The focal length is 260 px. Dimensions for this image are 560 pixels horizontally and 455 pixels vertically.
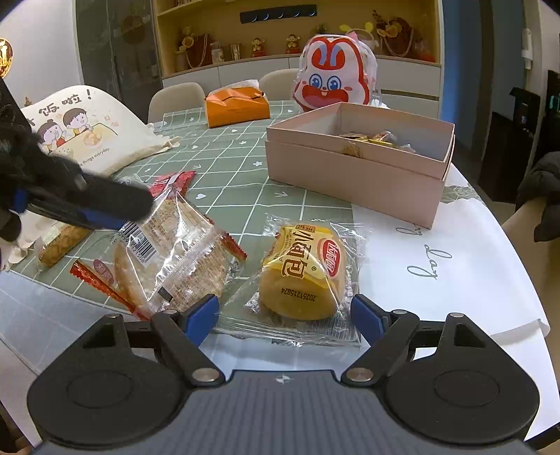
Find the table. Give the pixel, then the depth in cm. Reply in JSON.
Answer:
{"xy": [438, 266], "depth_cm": 18.2}

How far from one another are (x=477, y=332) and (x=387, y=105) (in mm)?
1454

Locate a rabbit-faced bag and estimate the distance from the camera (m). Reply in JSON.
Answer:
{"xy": [334, 81], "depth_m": 0.500}

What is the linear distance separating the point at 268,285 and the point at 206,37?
6.155 ft

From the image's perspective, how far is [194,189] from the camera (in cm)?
31.5

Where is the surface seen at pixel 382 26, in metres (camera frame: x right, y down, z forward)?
(0.592, -1.265, 1.088)

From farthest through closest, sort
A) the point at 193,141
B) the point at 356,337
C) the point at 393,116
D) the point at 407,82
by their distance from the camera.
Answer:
the point at 407,82
the point at 193,141
the point at 393,116
the point at 356,337

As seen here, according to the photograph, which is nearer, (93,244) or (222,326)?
(222,326)

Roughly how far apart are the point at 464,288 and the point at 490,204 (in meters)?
2.197

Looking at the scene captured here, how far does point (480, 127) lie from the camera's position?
2130 millimetres

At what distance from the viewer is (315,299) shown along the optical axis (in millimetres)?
130

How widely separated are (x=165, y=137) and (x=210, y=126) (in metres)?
0.121

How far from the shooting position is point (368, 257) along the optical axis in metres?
0.197

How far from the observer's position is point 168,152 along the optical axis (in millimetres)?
463

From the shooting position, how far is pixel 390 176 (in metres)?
0.219

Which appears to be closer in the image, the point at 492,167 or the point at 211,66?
the point at 211,66

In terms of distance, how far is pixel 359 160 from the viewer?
9.01 inches

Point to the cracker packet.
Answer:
[175,259]

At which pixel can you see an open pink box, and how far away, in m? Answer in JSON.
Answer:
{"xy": [350, 175], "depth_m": 0.245}

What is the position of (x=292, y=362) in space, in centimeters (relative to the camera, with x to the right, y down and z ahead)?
(0.5, 7.0, 13.7)

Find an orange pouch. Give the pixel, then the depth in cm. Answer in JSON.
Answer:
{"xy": [236, 107], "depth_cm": 55.4}

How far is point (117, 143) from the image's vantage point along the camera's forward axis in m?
0.402
